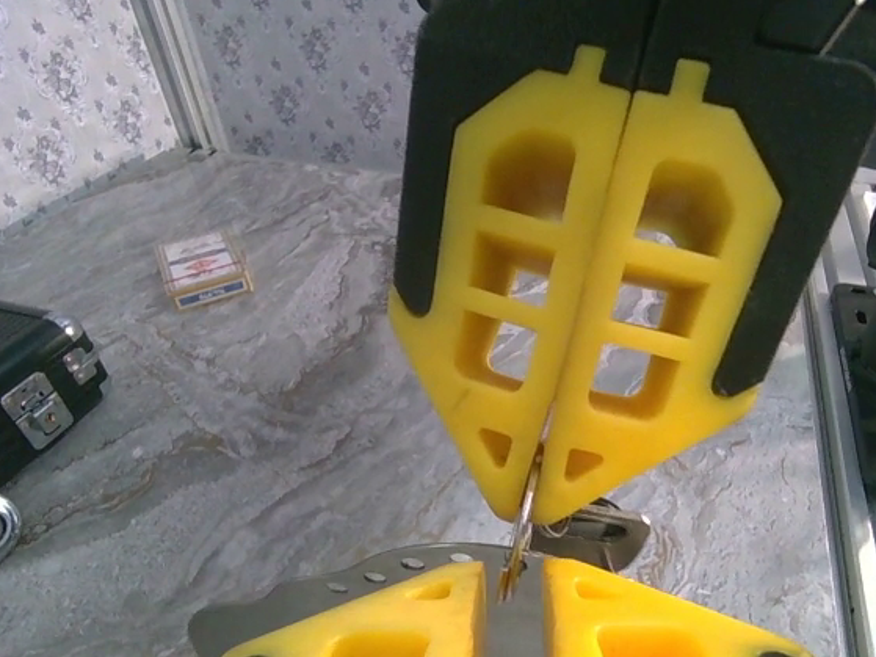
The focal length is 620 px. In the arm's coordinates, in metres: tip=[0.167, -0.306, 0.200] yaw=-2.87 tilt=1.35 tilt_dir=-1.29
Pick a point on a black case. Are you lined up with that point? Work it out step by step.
Black case: at (49, 373)
Going straight down, the gripper lands: below the image
Offset right in the image ≈ -0.267 m
Offset up in the image ≈ 0.216 m
Image right, in the arm's axes = (cos(yaw), sin(yaw)) = (cos(-2.87), sin(-2.87)) = (-0.963, -0.268)
Image up, in the arm's axes = (-sin(yaw), cos(yaw)) = (0.268, -0.963)
Move = offset right × image right + offset up × image up = -0.267 × (-0.963, -0.268) + 0.216 × (0.268, -0.963) = (0.315, -0.136) m
New position = tip + move = (0.167, -0.306) + (0.315, -0.136) = (0.482, -0.442) m
Length of the move = √(0.315² + (-0.136)²) = 0.343 m
Lined up (within 0.02 m)? 0.343 ≥ 0.02, so no
